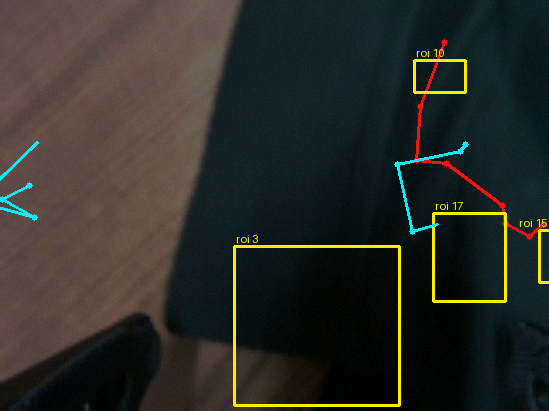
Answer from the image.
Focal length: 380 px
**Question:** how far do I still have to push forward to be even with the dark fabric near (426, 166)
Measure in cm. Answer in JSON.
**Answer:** {"estimate_cm": 4}

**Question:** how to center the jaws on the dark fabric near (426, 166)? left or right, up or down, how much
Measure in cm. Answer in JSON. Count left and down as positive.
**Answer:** {"left_cm": -3, "down_cm": -3}

